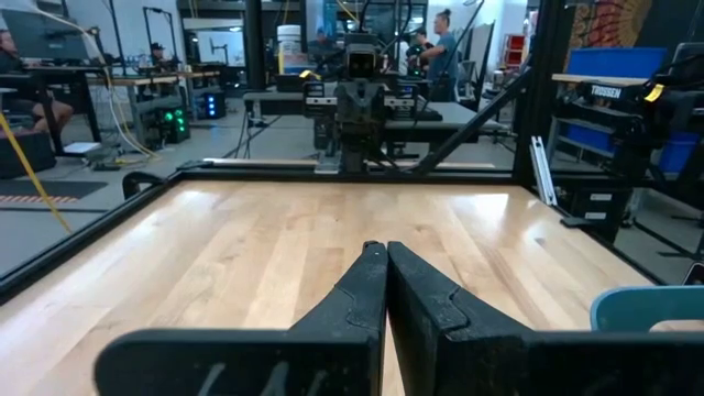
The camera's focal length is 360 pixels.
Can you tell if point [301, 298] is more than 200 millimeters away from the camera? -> Yes
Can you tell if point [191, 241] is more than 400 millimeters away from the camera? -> Yes
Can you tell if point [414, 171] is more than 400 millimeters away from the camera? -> Yes
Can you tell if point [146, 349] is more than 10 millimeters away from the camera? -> Yes
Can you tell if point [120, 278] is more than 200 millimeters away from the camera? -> Yes
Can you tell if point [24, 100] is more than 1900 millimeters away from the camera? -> Yes
